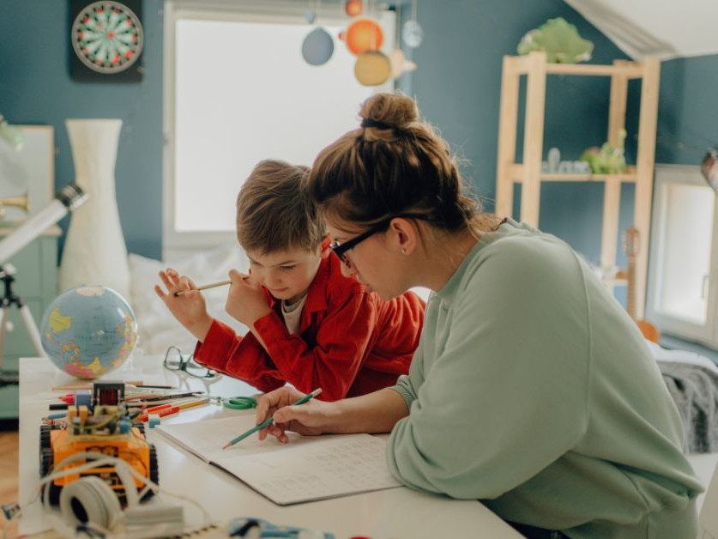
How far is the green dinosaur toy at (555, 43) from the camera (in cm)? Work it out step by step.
Opposite edges: (520, 38), (592, 55)
True span ≈ 34.0 cm
Apparent span = sqrt((592 - 520)^2 + (55 - 38)^2) = 74 px
Focal length ≈ 930 px
Depth = focal length * true span / apparent span = 930 * 34.0 / 74 = 427.3 cm
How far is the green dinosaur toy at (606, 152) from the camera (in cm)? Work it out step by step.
Opposite edges: (580, 158), (625, 158)
True span ≈ 21.0 cm
Apparent span = 625 - 580 = 45 px
Depth = focal length * true span / apparent span = 930 * 21.0 / 45 = 434.0 cm
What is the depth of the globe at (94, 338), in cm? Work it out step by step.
Opposite edges: (40, 333), (137, 333)
True span ≈ 20.4 cm
Apparent span = 137 - 40 = 97 px
Depth = focal length * true span / apparent span = 930 * 20.4 / 97 = 195.6 cm
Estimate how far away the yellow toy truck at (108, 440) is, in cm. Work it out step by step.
Opposite edges: (123, 383), (123, 506)
True span ≈ 17.0 cm
Apparent span = 506 - 383 = 123 px
Depth = focal length * true span / apparent span = 930 * 17.0 / 123 = 128.5 cm
